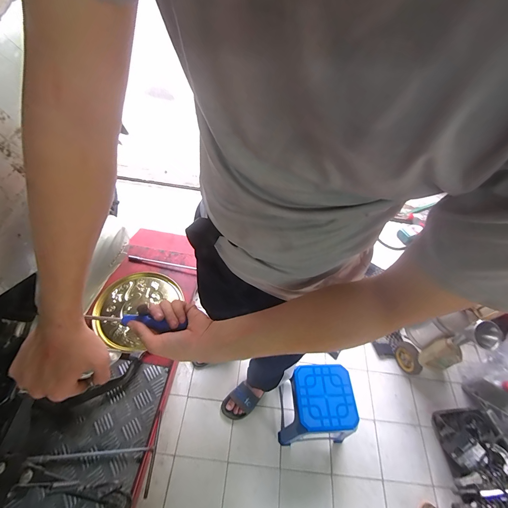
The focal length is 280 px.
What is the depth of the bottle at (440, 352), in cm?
109.3
